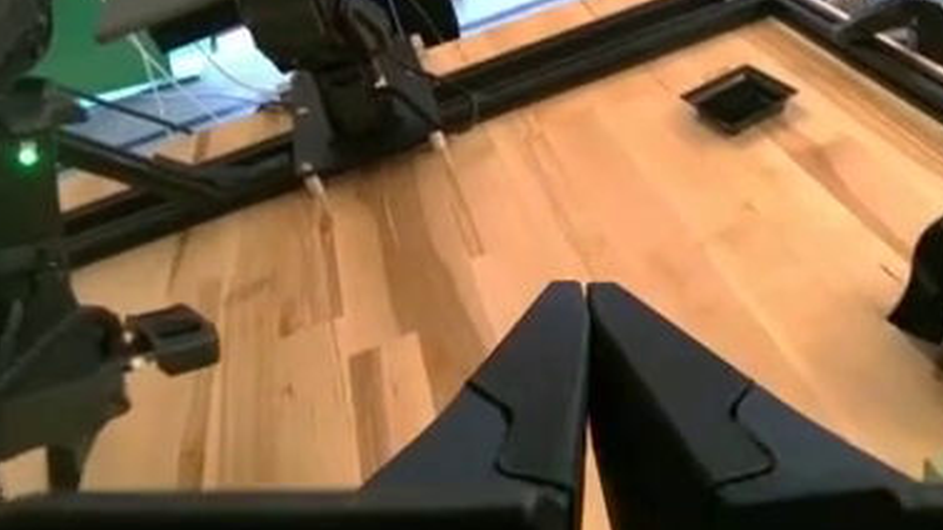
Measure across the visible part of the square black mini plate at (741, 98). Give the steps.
True size ≈ 6.3 cm
Edge pixels: (704, 117), (778, 80)
Size in the image = √((778 − 704)² + (117 − 80)²) = 83 px
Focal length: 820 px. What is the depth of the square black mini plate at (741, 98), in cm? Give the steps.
Distance from the camera = focal length × true size ÷ size in the image = 820 × 6.3 ÷ 83 = 62.2 cm
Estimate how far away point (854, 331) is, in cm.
40.9
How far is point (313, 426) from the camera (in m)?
0.451
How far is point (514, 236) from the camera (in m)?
0.546
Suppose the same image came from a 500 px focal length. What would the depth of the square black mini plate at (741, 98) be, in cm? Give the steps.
Distance from the camera = focal length × true size ÷ size in the image = 500 × 6.3 ÷ 83 = 38.0 cm
